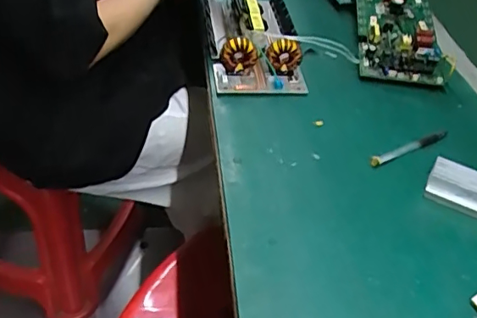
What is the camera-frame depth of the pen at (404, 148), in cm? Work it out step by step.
Edge pixels: (369, 163), (446, 133)
Physical span parallel to the image plane ≈ 10.6 cm
Span in the image = √((446 - 369)² + (163 - 133)²) = 83 px
Focal length ≈ 520 px
Depth = focal length × physical span / span in the image = 520 × 10.6 / 83 = 66.4 cm
